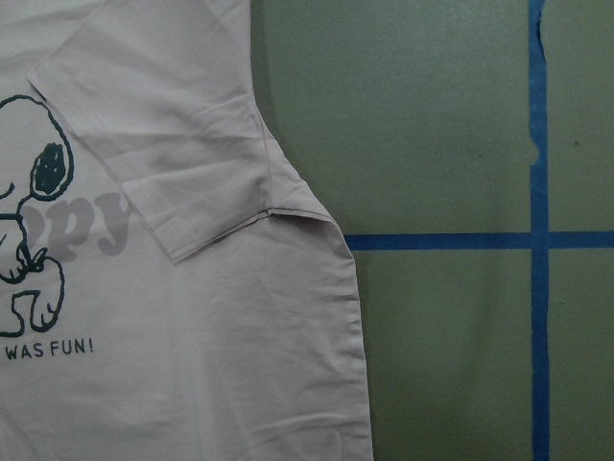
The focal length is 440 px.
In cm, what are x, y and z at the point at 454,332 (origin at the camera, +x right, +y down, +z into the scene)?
(9.0, 6.4, 27.4)

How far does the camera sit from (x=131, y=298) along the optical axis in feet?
1.00

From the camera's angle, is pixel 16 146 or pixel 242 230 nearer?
pixel 242 230

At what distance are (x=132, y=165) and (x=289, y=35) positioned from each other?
137mm

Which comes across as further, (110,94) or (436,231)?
(110,94)

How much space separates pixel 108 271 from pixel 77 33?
16.9 centimetres

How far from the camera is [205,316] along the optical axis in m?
0.30

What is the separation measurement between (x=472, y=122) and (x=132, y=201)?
0.748 feet

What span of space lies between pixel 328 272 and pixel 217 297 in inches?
3.03

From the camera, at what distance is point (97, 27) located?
12.15 inches

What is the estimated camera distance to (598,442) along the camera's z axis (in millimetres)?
262

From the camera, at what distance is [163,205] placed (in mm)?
300

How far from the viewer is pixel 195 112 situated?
0.30m

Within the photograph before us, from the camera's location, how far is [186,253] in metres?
0.30

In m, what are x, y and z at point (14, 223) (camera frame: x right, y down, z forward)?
(-0.211, -0.004, 0.318)

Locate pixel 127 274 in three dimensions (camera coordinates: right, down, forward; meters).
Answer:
(-0.125, 0.031, 0.306)

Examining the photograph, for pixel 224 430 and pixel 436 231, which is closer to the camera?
pixel 436 231

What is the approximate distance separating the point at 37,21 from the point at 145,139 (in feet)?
0.40

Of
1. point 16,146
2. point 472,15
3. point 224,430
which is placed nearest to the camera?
point 472,15

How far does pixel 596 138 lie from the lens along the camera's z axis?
0.861ft

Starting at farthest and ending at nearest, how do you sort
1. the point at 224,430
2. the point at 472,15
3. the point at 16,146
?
the point at 16,146 → the point at 224,430 → the point at 472,15

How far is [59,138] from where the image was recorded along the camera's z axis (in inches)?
12.33

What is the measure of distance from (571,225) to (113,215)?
0.966 ft
